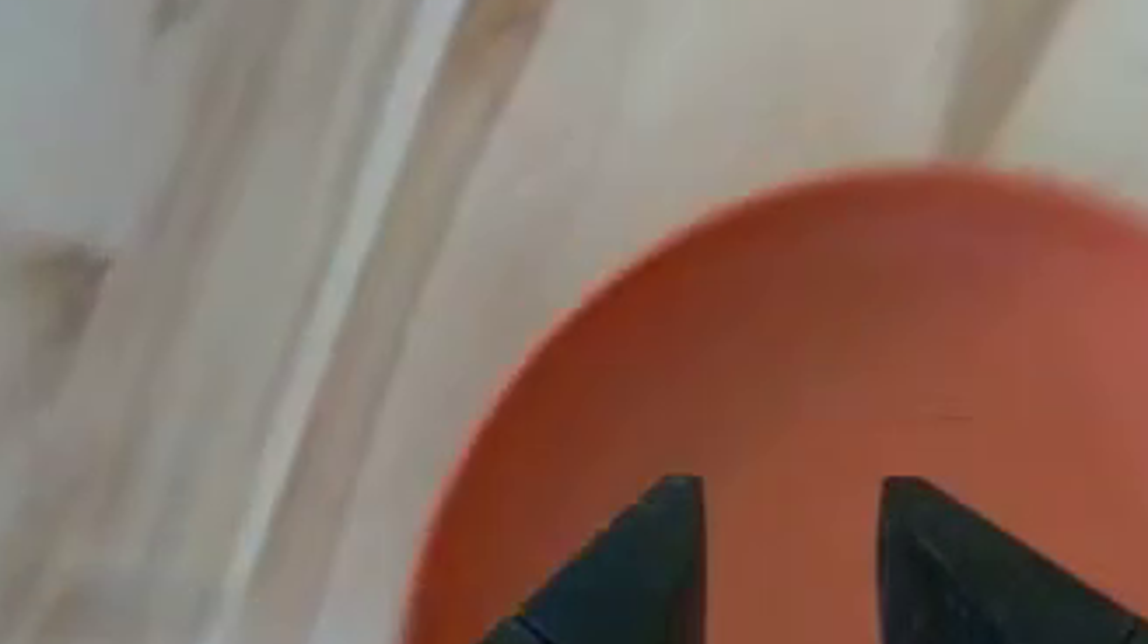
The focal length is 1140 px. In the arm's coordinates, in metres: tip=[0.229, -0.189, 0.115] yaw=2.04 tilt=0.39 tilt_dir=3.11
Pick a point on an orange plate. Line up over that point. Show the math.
Orange plate: at (939, 323)
Going straight down, the gripper lands at: (643, 423)
Gap right in the picture ~ 0.061 m
Gap up in the picture ~ 0.018 m
Picture right, in the arm's axes = (cos(yaw), sin(yaw)) = (cos(2.04), sin(2.04)) = (-0.452, 0.892)
Picture up, in the arm's axes = (-sin(yaw), cos(yaw)) = (-0.892, -0.452)
Move = gap right * picture right + gap up * picture up = 0.061 * (-0.452, 0.892) + 0.018 * (-0.892, -0.452) = (-0.044, 0.046) m
Target = tip + move = (0.229, -0.189) + (-0.044, 0.046) = (0.185, -0.143) m
Length of the move = sqrt((-0.044)**2 + 0.046**2) = 0.064 m
Lined up to begin with (within 0.02 m)? 0.064 >= 0.02, so no
